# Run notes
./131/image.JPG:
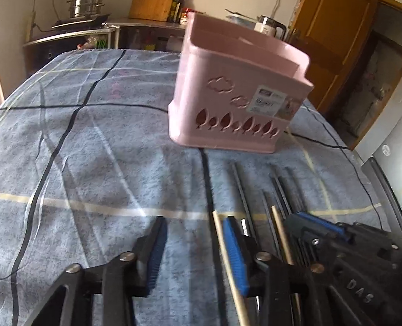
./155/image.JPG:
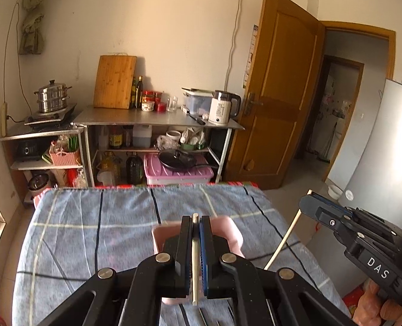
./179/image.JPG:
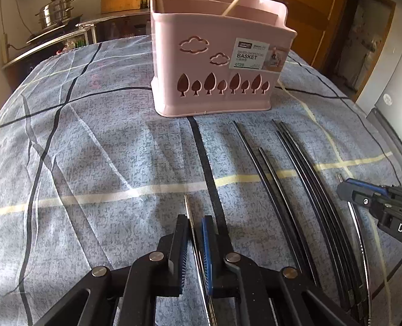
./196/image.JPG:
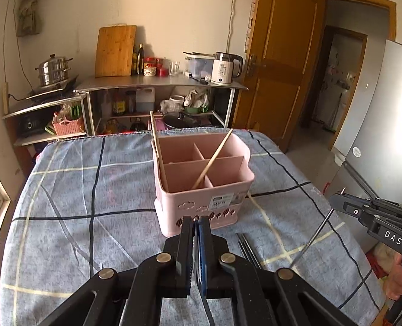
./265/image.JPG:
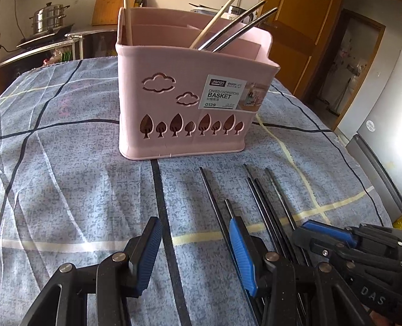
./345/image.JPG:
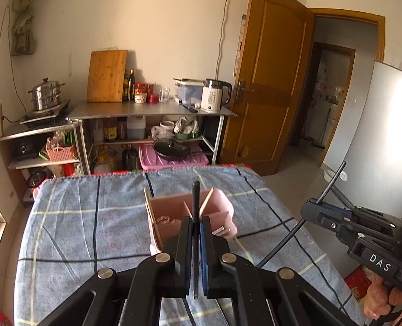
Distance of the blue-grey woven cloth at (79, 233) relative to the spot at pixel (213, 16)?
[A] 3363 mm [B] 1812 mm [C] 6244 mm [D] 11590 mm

B

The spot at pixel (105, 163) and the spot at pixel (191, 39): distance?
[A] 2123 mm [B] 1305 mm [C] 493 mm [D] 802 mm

B

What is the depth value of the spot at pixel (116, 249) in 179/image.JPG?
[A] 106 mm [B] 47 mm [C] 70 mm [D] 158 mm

A

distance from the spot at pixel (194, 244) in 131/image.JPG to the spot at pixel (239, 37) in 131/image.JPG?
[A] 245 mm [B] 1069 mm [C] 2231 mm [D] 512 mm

A

